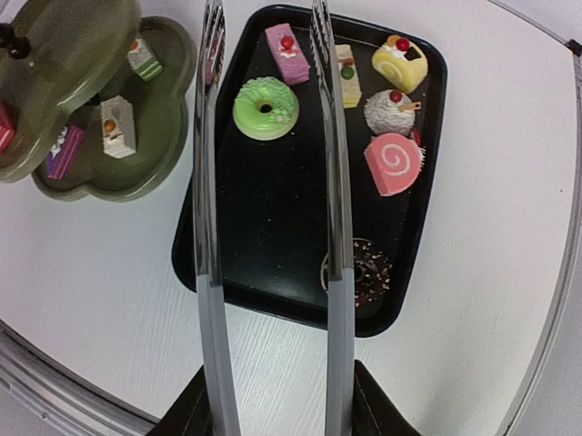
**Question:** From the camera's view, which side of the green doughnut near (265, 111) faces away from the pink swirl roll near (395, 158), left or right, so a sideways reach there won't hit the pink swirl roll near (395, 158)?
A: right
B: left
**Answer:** B: left

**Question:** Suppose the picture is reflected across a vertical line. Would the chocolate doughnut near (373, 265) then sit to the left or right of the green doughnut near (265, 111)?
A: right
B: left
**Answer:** B: left

